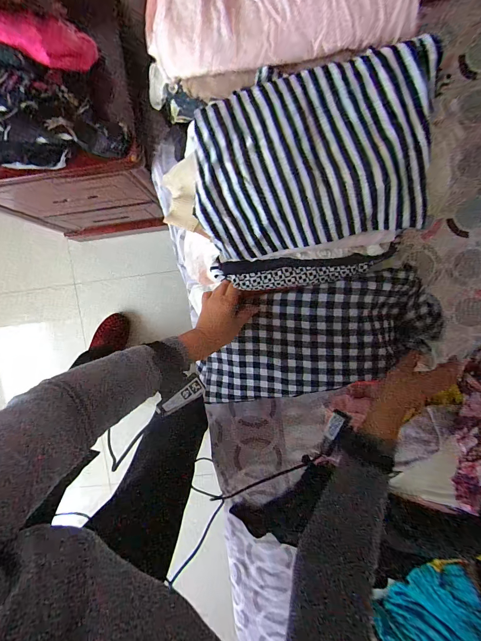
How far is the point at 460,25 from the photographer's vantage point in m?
0.545

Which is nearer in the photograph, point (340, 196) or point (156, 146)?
point (340, 196)

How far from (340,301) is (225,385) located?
25.3cm

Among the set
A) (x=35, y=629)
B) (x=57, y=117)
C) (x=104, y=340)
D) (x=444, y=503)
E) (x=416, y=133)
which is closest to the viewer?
(x=35, y=629)

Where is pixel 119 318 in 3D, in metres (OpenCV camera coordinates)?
(-0.449, -0.008, 1.097)

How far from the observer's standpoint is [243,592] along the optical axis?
0.674 metres

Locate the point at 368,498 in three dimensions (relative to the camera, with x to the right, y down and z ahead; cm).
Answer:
(27.4, 38.2, 63.6)

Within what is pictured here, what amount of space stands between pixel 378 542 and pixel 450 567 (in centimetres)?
13.3

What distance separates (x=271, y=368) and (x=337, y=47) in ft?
1.469

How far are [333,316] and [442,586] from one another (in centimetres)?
62.1

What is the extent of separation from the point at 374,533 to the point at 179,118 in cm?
87.0

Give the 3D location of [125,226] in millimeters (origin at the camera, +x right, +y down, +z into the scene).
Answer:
(-420, -344, 1084)

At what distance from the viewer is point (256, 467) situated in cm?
63.5

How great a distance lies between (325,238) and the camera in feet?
1.194

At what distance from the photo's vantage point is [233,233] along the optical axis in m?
0.358

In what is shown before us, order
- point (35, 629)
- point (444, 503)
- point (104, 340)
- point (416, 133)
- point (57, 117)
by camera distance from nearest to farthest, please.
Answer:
point (35, 629) < point (416, 133) < point (57, 117) < point (444, 503) < point (104, 340)

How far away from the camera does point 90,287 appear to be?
1125mm

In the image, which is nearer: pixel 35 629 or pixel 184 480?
pixel 35 629

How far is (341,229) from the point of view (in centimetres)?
35.6

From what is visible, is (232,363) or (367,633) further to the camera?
(367,633)

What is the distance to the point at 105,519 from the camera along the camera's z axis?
58.1 centimetres

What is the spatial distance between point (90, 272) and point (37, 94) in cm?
74.5

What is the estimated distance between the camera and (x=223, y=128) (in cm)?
34.1
